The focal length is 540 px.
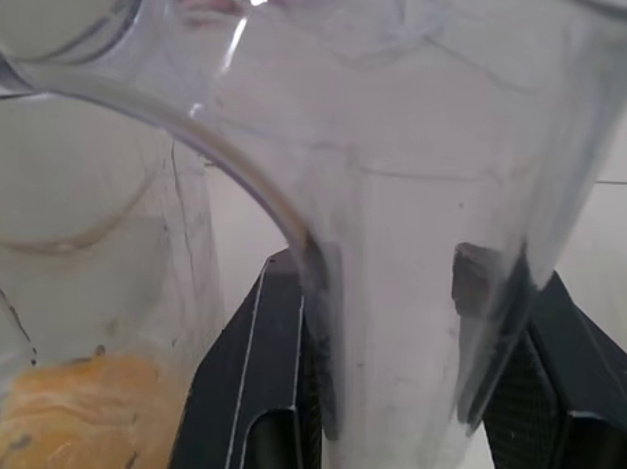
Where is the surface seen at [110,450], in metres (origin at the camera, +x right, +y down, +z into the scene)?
(-0.041, 0.044, 0.109)

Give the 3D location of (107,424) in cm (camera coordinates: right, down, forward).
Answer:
(-4.3, 4.0, 11.1)

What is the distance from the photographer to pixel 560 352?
66 mm

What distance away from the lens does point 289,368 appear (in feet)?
0.210

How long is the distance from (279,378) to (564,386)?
0.032m

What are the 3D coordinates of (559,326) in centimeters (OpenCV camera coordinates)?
(3.2, 1.2, 7.0)

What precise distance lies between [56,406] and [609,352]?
4.06 inches

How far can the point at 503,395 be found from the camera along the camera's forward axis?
7.3cm

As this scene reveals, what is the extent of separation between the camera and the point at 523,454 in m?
0.069

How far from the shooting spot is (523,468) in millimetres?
69

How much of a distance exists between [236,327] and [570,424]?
0.041 m

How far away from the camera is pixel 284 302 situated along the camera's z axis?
0.235ft

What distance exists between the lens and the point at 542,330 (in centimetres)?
6.8

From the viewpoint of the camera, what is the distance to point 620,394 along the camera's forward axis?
0.062 m

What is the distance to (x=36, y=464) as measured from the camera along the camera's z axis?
10.6 cm
